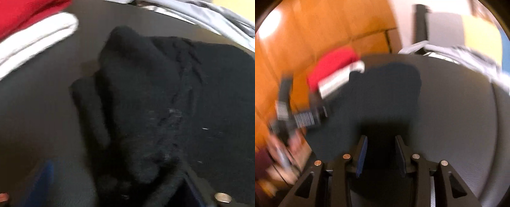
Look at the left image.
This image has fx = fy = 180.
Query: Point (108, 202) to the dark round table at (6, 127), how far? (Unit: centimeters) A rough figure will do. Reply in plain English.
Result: I'd say 12cm.
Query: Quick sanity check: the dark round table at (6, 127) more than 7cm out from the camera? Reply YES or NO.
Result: YES
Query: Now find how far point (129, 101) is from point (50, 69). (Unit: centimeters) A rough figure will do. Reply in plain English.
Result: Estimated: 13cm.
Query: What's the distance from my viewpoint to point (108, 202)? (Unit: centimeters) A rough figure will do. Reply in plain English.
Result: 12cm from the camera.
